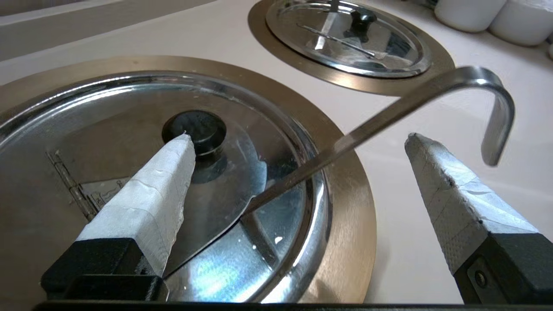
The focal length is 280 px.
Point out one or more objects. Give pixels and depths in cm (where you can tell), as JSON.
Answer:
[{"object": "hooked ladle handle", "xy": [388, 117]}, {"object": "knob", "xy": [195, 129], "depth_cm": 19.2}, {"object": "lid", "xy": [129, 129], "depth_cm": 21.7}]

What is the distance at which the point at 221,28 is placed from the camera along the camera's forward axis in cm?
36.8

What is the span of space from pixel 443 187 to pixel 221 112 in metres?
0.19

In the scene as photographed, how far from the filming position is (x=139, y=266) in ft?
0.25

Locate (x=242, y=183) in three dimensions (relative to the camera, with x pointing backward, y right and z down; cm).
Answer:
(-19.8, -2.5, 1.7)

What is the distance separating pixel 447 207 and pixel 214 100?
8.41 inches

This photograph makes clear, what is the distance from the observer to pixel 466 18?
498 mm

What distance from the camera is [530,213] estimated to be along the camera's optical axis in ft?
0.77

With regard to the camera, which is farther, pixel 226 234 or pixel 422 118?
pixel 422 118

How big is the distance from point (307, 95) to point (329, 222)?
6.10 inches

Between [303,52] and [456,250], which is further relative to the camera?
[303,52]

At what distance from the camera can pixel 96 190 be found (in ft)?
0.58

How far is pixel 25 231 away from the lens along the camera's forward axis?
0.15 meters

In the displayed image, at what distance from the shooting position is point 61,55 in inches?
10.55

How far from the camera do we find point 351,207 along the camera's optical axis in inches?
7.83

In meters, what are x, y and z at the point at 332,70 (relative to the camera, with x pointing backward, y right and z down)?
(-0.336, 0.066, -0.106)

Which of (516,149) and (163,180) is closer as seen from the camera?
(163,180)

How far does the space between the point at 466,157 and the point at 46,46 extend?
0.42m
